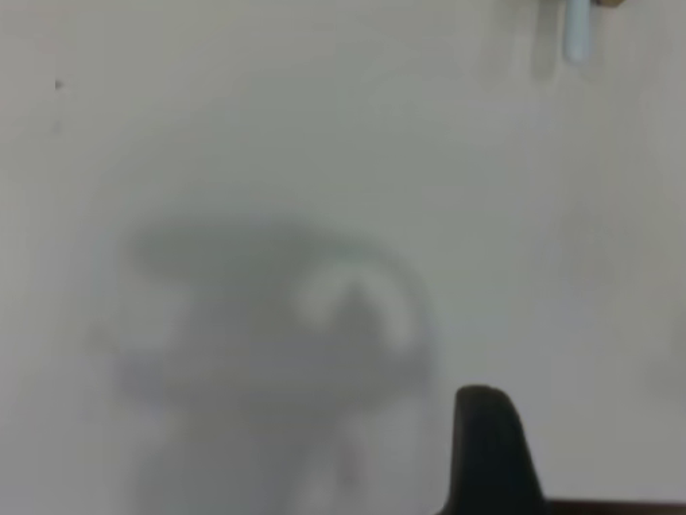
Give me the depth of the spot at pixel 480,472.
9.7 cm.
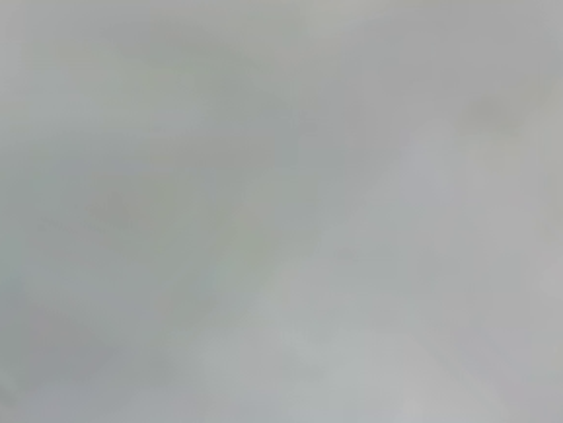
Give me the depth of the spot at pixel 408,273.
48.3 cm.
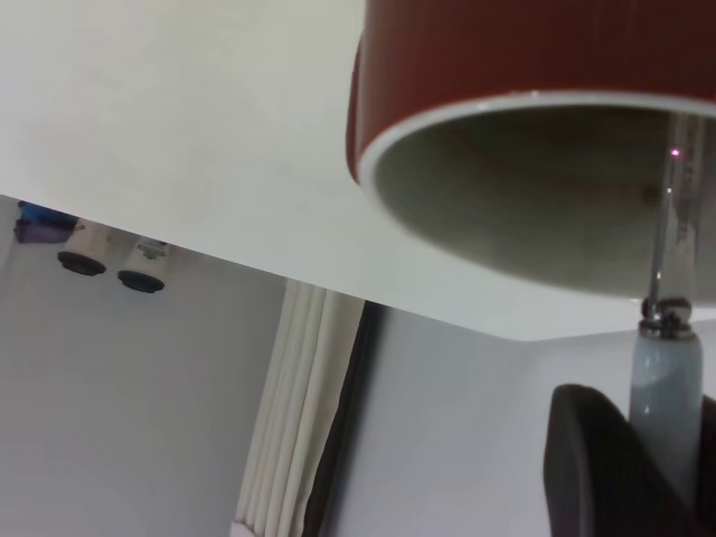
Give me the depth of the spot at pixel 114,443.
134.4 cm.
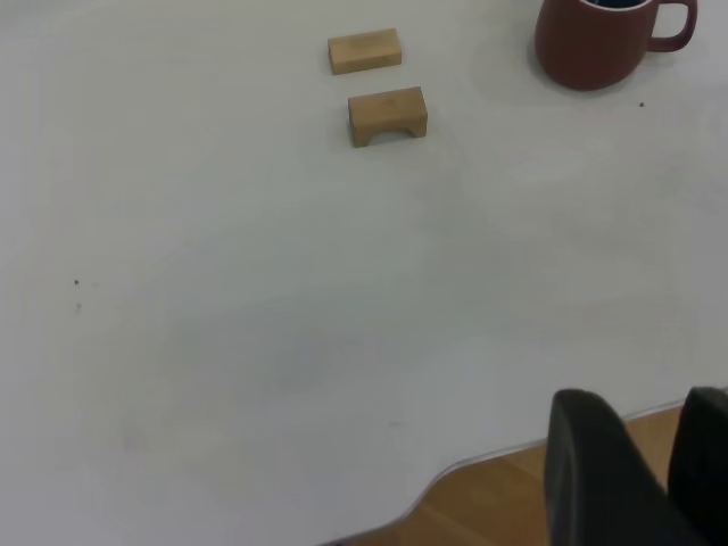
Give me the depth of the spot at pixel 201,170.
57.4 cm.
